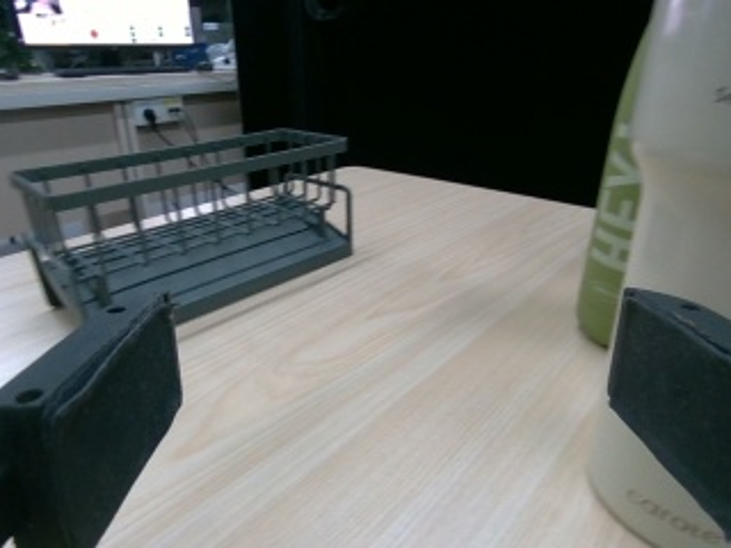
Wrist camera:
What's the depth of the bottle at (x=608, y=229) in this frame? Report lengths in cm. 28.2 cm
Tell me the distance from the viewpoint to point (x=476, y=357). Report lengths in cm. 30.4 cm
Depth reading at point (x=62, y=90)? Report lengths in cm. 139.2 cm
